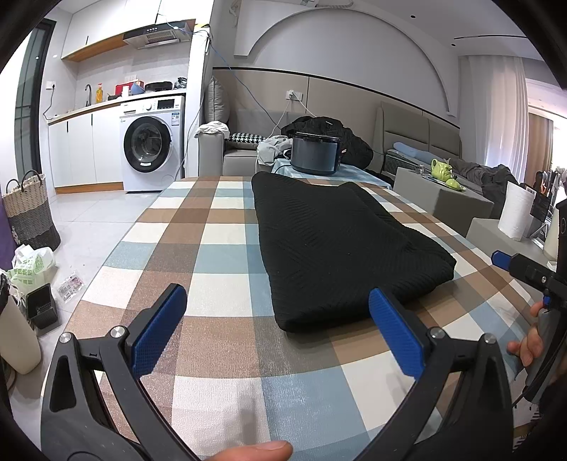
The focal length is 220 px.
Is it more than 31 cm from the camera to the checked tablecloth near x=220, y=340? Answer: Nope.
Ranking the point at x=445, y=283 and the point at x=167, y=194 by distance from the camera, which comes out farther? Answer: Of the point at x=445, y=283 and the point at x=167, y=194, the camera is farther from the point at x=167, y=194.
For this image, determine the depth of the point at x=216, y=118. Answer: The point at x=216, y=118 has a depth from the camera of 211.6 cm.
